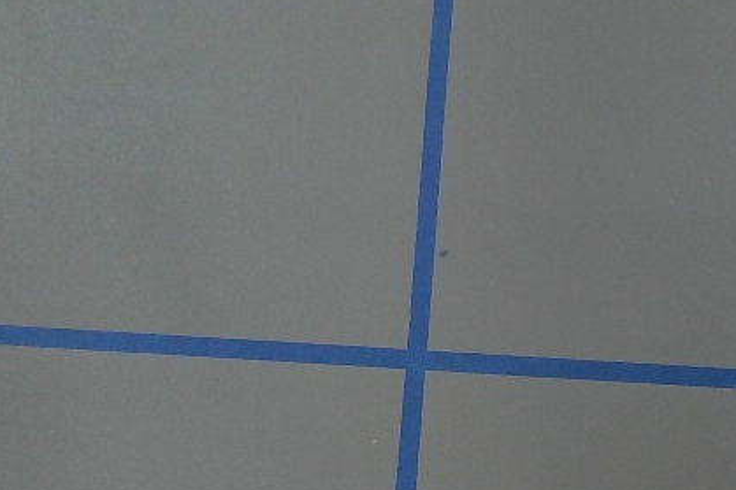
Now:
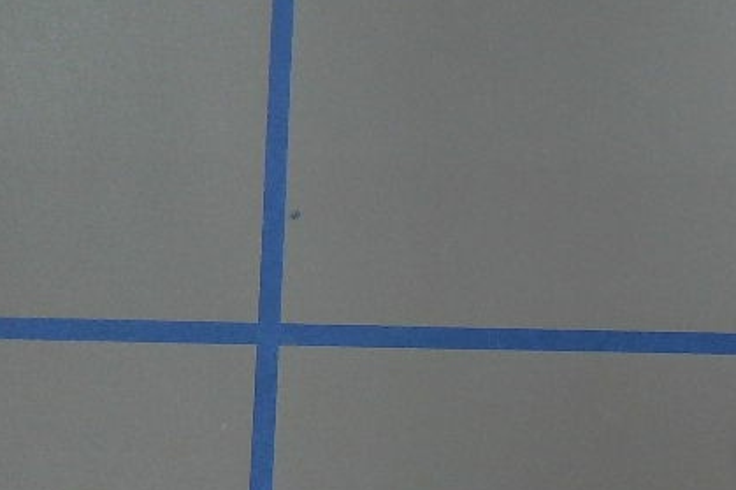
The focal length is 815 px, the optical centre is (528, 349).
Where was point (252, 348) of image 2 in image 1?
[401, 372]
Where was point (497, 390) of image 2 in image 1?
[622, 419]
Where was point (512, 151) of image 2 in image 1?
[641, 202]
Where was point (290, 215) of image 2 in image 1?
[439, 252]
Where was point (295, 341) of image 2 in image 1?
[440, 367]
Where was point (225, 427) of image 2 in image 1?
[375, 443]
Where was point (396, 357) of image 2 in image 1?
[530, 385]
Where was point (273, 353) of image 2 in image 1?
[419, 378]
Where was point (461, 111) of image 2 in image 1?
[596, 164]
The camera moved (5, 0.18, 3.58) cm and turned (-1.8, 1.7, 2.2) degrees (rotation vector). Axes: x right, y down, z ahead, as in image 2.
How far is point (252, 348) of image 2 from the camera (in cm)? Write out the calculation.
In image 1: (401, 372)
Lens distortion: small
With the camera's turn undone = (401, 372) rotated by (1.8, -1.7, -2.2) degrees = (377, 352)
Parallax in x = 377 - 252 = 125 px
Pixels from centre = 377 - 528 = -151 px
Depth = (focal length · move right - pixels from centre · move ahead) / parallax = (815 · 5 - (-151) · 3.58) / 125 = (4075 - (-540.58)) / 125 = 4615.58 / 125 = 36.9 cm
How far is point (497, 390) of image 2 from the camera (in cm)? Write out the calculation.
In image 1: (622, 419)
Lens distortion: small
With the camera's turn undone = (622, 419) rotated by (1.8, -1.7, -2.2) degrees = (600, 390)
Parallax in x = 600 - 497 = 103 px
Pixels from centre = 600 - 528 = 72 px
Depth = (focal length · move right - pixels from centre · move ahead) / parallax = (815 · 5 - 72 · 3.58) / 103 = (4075 - 257.76) / 103 = 3817.24 / 103 = 37.1 cm
